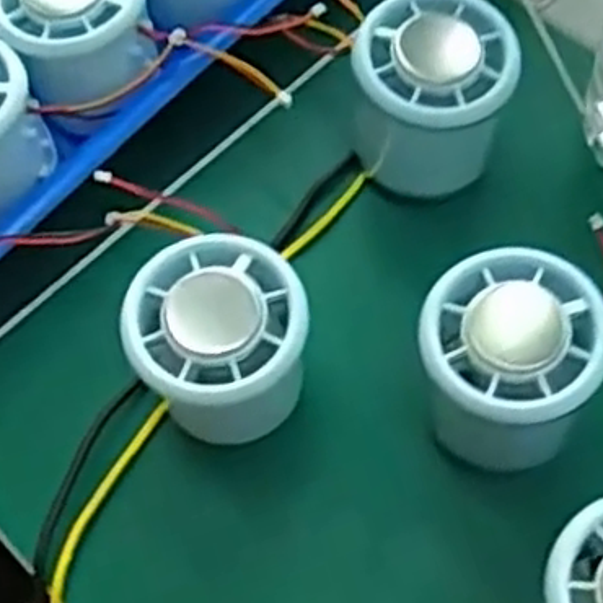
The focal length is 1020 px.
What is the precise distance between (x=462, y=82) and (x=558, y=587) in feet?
0.554

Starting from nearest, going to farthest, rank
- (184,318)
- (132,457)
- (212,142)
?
1. (184,318)
2. (132,457)
3. (212,142)

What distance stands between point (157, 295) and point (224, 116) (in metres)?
0.118

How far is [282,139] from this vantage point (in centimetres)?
41.7

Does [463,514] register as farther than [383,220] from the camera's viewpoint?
No

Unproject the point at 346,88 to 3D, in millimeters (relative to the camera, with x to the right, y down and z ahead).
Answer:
(18, -87, 417)

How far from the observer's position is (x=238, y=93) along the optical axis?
0.413 meters

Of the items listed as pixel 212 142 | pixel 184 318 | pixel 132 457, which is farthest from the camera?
pixel 212 142

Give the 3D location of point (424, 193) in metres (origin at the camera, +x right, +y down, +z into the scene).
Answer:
(0.047, -0.042, 0.390)

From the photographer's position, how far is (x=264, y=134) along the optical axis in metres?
0.417

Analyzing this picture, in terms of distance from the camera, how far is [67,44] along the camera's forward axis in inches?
14.46

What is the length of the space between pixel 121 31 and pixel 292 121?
79mm

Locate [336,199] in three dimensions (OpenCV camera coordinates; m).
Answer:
(0.014, -0.039, 0.394)

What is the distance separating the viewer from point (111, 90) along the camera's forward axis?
1.284ft

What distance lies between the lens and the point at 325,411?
0.353m

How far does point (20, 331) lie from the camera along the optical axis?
0.385 m

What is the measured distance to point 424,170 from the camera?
0.389 metres

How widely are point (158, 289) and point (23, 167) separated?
0.097m

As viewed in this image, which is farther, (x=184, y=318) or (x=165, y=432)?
(x=165, y=432)

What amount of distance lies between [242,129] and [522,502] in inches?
7.34

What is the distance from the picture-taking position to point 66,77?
0.379 metres

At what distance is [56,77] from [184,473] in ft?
0.495
